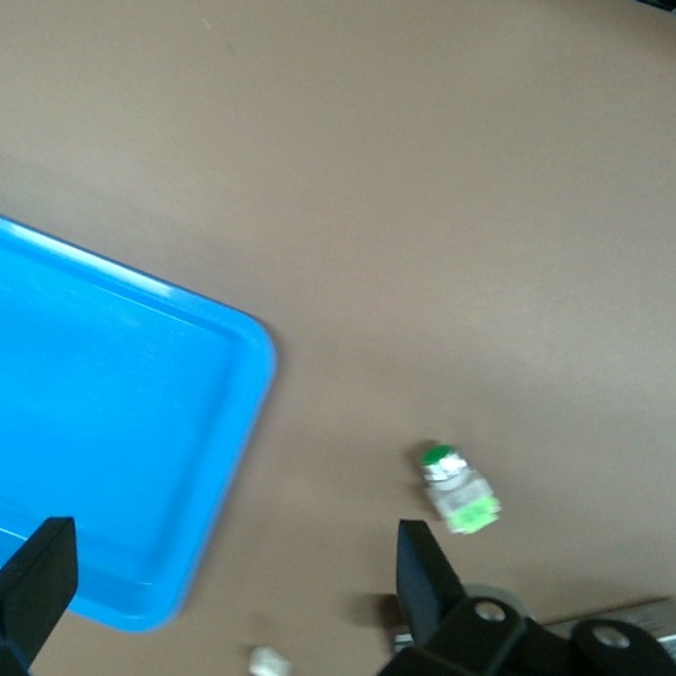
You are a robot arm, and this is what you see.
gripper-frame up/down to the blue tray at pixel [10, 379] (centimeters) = up 1.1
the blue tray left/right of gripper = left
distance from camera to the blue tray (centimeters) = 42.6
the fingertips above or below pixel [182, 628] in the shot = above
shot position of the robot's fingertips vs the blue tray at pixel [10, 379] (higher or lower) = lower
